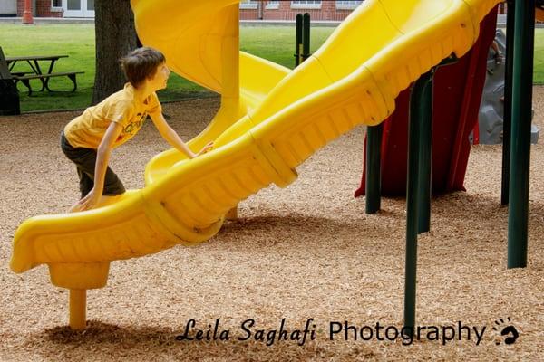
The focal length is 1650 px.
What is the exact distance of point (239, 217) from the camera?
11405 mm

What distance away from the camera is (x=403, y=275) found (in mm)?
8729

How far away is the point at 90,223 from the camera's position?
670 centimetres

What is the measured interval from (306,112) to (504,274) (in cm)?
268

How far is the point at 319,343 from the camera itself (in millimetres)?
6818

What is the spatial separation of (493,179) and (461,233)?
3420mm

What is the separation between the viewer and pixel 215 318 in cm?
749

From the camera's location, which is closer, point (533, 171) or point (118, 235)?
point (118, 235)

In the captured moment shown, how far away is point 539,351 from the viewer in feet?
21.3

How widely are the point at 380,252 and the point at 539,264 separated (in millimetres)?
1187

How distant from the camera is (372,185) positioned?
11.5m

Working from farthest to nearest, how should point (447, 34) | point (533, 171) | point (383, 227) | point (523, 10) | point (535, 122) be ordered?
point (535, 122) > point (533, 171) > point (383, 227) > point (523, 10) > point (447, 34)

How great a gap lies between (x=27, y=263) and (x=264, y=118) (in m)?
2.29

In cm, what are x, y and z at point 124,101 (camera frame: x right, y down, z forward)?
(-62, -33, 689)

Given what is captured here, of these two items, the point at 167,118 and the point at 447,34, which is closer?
the point at 447,34

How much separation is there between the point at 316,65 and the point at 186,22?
1.75 metres

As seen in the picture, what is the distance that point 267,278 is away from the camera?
8683 mm

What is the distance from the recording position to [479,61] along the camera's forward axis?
12.1 m

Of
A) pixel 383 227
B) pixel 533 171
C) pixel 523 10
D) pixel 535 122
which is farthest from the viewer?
pixel 535 122

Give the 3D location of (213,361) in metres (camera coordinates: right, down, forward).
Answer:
(-0.23, 0.72, 6.54)

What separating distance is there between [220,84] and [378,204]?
142 centimetres

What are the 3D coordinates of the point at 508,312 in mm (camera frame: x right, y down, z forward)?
(1047, 585, 7309)

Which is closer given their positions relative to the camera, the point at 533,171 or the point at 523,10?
the point at 523,10
